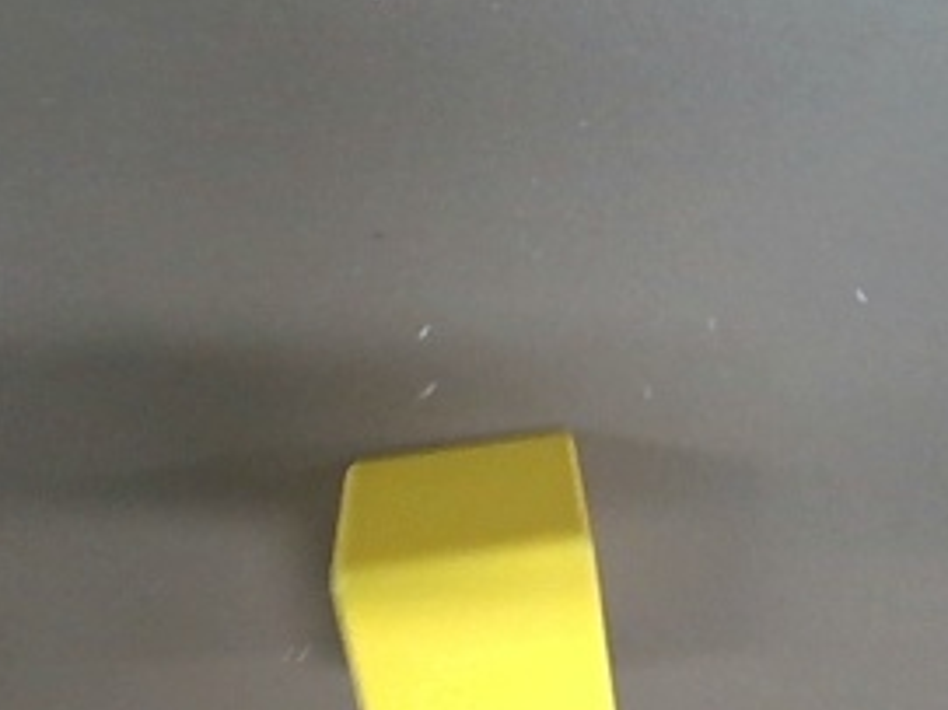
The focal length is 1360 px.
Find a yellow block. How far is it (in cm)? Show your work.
Position in the image: (470, 610)
Endpoints: (341, 626), (601, 589)
Span in pixels = √((601 − 341)² + (626 − 589)²) = 263 px
True span ≈ 5.1 cm
Distance from the camera = focal length × true span / span in pixels = 1360 × 5.1 / 263 = 26.4 cm
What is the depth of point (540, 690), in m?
0.274
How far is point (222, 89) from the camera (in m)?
0.274
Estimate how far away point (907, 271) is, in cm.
28.7
